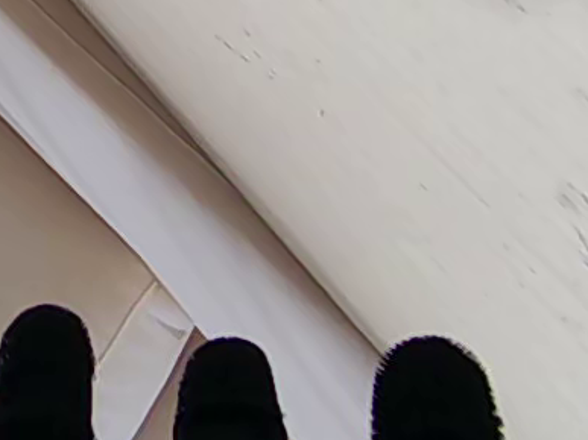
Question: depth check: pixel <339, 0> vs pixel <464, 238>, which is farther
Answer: Pixel <464, 238>.

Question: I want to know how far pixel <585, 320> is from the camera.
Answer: ~0.31 m.

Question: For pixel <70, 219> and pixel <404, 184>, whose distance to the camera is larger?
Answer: Pixel <70, 219>.

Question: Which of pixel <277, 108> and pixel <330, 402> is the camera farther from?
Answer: Pixel <330, 402>.

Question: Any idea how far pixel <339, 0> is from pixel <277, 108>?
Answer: ~0.11 m.

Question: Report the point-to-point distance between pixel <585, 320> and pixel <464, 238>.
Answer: ~0.05 m.

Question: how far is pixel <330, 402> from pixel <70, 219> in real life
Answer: ~0.17 m.

